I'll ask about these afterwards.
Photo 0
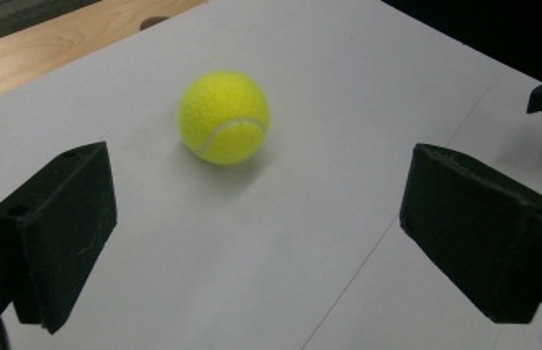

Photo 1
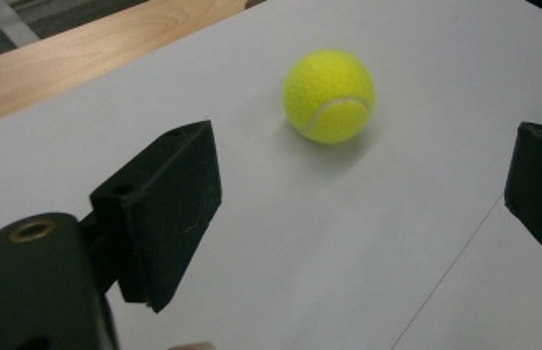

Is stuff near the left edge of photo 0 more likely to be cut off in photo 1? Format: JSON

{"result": "no"}

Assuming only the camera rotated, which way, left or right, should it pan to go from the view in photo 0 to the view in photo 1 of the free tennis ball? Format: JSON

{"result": "left"}

